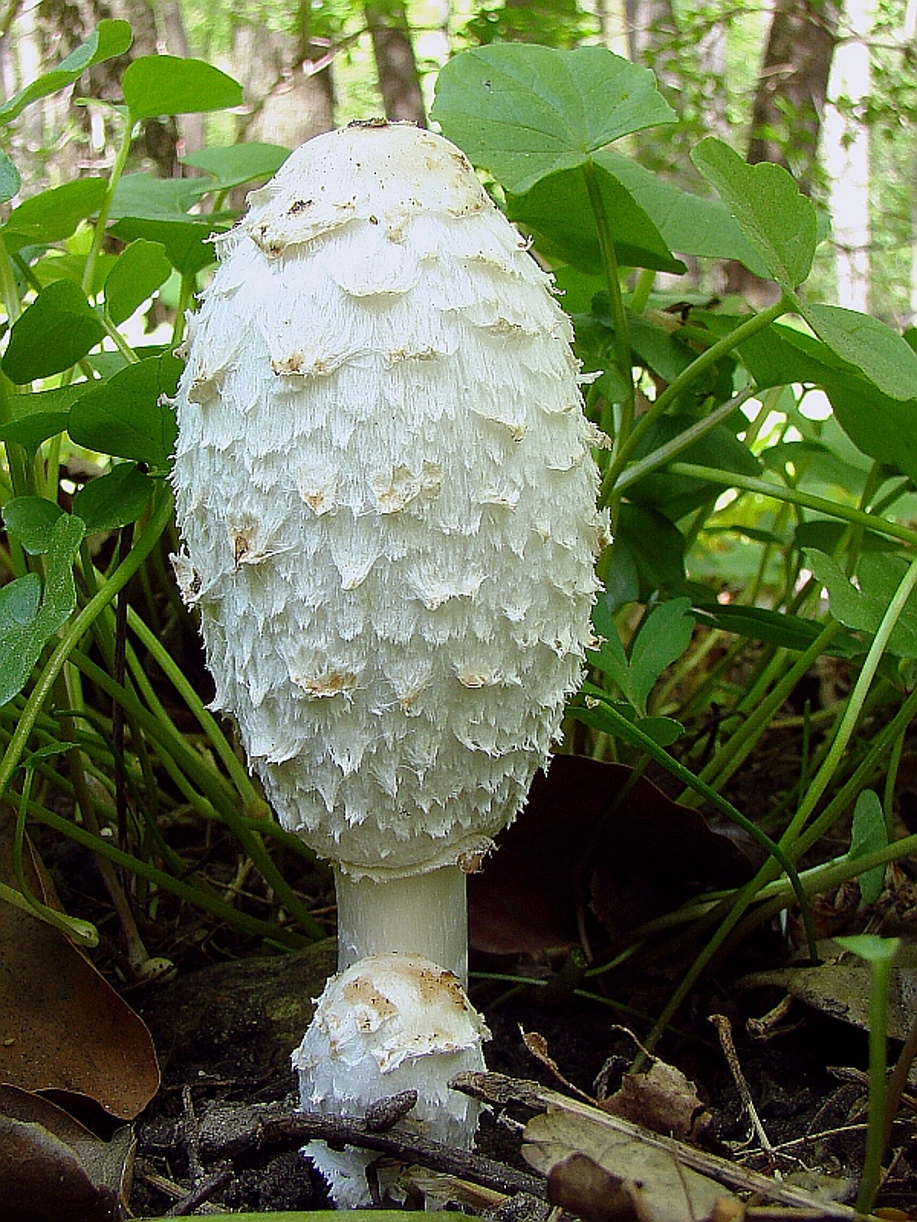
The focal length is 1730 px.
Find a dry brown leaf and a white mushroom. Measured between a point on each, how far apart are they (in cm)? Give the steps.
Dry brown leaf: pixel (593, 859), depth ≈ 32.2 cm
White mushroom: pixel (387, 521), depth ≈ 24.4 cm
Offset in the image plane ≈ 6.9 cm
Depth offset = 32.2 - 24.4 = 7.8 cm
Distance = √(offset in the image plane² + depth offset²) = √(6.9² + 7.8²) = 10.4 cm
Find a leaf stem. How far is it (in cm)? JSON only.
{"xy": [683, 385], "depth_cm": 29.0}
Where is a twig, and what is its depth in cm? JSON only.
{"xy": [367, 1140], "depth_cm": 23.9}
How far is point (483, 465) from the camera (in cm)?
24.6
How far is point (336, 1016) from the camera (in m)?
0.26
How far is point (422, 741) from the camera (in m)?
0.25
